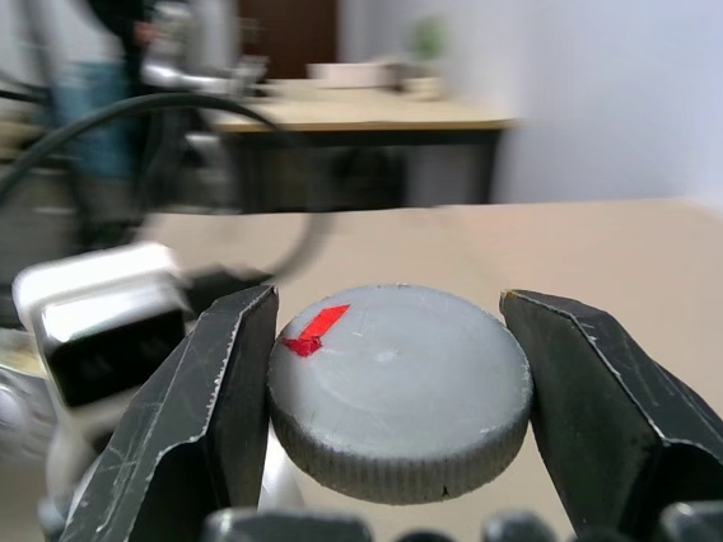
<question>Range to the spot at pixel (428, 473)? Round it.</question>
<answer>7 cm</answer>
<question>The grey ribbed lid at (399, 386) and the spot at pixel (49, 370): which is further from the camera?</question>
<answer>the spot at pixel (49, 370)</answer>
<question>What distance separates the spot at pixel (581, 392) from the camera? Round it.</question>
<answer>7 cm</answer>
